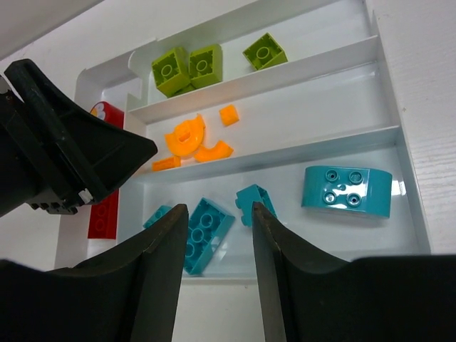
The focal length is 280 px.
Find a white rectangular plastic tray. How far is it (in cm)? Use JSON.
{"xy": [322, 107], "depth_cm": 25.9}
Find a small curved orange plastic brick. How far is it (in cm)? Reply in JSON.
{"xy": [221, 151], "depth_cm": 28.6}
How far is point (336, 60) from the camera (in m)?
0.25
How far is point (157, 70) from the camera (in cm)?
30.2
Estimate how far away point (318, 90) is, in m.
0.27
